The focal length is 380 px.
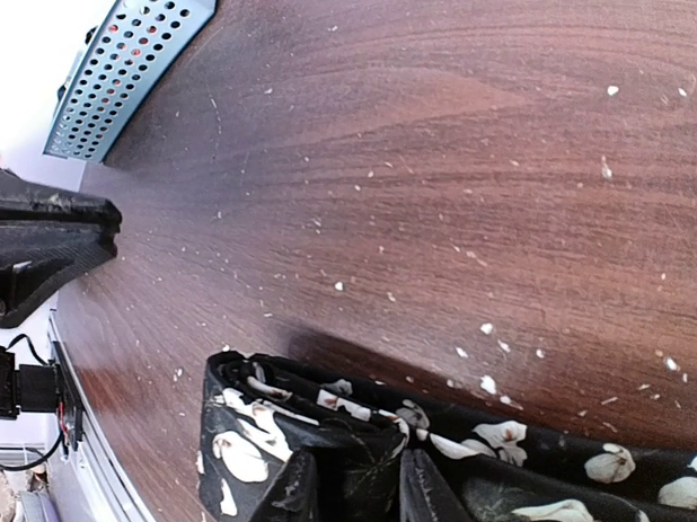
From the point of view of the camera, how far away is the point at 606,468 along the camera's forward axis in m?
0.066

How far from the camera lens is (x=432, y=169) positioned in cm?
11.8

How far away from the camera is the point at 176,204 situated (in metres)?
0.230

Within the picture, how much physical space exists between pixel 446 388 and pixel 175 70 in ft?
1.114

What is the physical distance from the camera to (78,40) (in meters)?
0.464

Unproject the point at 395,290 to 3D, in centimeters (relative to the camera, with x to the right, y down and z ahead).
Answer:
(1.5, 0.9, 11.9)

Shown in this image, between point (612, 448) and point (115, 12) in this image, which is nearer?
point (612, 448)

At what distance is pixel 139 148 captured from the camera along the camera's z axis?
0.311 meters

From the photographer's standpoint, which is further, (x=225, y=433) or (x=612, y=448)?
(x=225, y=433)

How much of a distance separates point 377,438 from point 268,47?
0.206 m

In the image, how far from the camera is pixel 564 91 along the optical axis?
0.093m

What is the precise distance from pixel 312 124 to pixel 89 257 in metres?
0.104

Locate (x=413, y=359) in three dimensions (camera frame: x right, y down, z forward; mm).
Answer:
(19, 29, 111)

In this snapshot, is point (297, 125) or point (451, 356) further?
point (297, 125)

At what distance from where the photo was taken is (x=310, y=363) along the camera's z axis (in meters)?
0.136

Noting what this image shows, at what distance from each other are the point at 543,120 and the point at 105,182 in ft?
1.441

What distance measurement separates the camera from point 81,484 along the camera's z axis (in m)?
0.325
